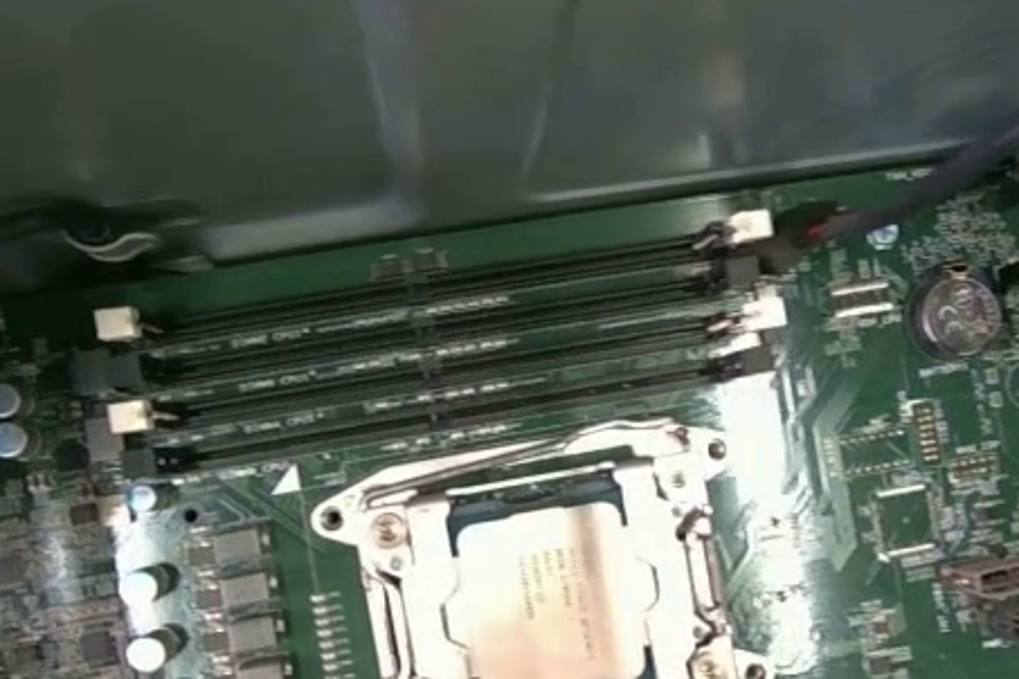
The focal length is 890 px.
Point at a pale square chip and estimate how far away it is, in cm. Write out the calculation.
Pixel: (556, 592)
Edges: (452, 625), (654, 581)
Apparent size = sqrt((654 - 452)^2 + (625 - 581)^2) = 207 px
Real size ≈ 4.9 cm
Depth = focal length * real size / apparent size = 890 * 4.9 / 207 = 21.1 cm
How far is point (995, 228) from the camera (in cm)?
22.8
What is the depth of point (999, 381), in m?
0.227
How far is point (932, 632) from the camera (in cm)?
22.4
